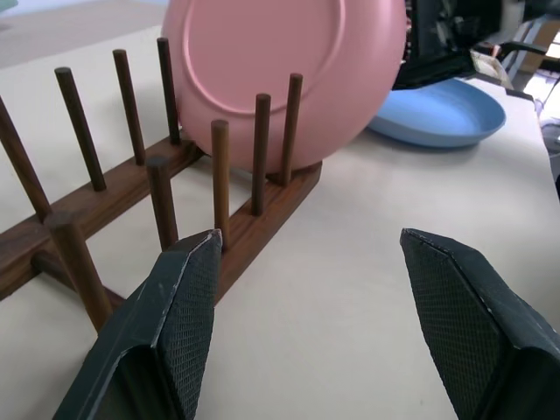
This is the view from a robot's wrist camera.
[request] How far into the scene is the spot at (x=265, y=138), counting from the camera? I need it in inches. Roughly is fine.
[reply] 8
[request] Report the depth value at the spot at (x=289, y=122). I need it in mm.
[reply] 216
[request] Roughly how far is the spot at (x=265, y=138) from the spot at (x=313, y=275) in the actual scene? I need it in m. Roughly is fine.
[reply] 0.09
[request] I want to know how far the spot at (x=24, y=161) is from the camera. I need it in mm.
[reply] 184
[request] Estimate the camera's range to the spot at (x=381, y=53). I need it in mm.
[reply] 218
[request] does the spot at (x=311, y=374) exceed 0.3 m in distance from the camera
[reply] no
